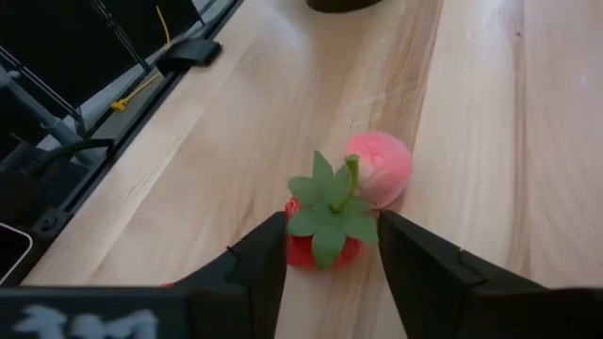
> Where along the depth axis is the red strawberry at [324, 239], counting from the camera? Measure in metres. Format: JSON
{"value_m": 0.103}
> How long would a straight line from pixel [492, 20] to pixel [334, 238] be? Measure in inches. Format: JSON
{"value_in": 7.0}
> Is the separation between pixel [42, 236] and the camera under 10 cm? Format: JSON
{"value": false}
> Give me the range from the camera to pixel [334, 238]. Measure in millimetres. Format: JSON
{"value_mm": 104}
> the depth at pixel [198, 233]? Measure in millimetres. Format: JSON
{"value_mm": 151}
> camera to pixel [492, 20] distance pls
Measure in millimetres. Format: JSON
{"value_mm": 187}
